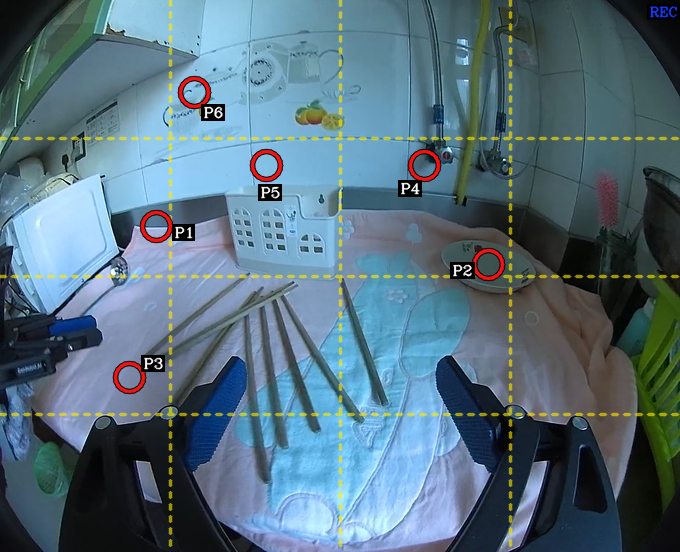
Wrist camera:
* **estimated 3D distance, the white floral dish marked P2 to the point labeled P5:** 0.500 meters
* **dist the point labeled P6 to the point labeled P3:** 0.575 meters
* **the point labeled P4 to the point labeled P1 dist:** 0.670 meters
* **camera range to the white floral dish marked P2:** 0.451 meters
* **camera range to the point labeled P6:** 0.391 meters
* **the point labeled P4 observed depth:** 0.485 meters
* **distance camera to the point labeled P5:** 0.499 meters
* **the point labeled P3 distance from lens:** 0.237 meters
